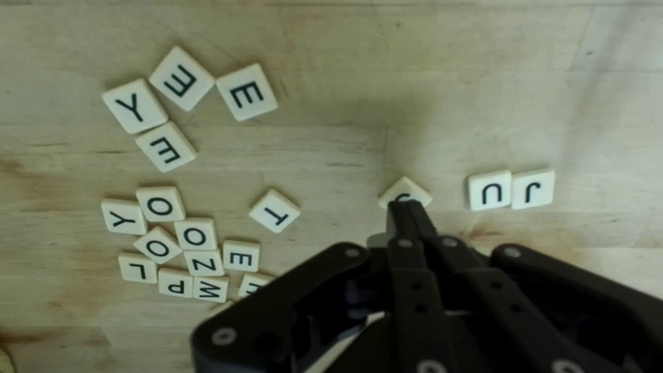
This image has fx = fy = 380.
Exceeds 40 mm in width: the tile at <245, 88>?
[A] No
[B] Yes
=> [A] No
